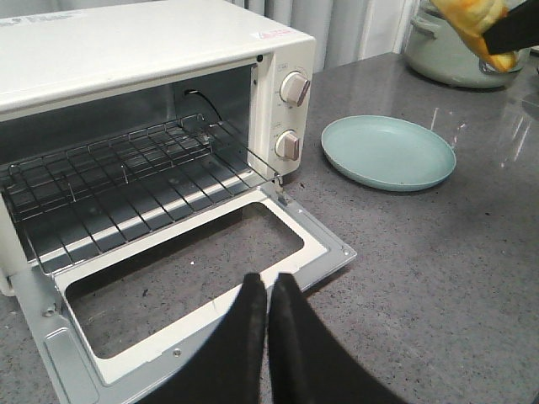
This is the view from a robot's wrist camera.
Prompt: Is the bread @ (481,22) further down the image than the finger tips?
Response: No.

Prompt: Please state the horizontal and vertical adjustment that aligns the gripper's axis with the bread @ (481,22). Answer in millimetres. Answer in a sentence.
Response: It's 181 millimeters to the right and 77 millimeters up.

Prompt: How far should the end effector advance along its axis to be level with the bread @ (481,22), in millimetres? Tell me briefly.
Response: About 276 millimeters, forward only.

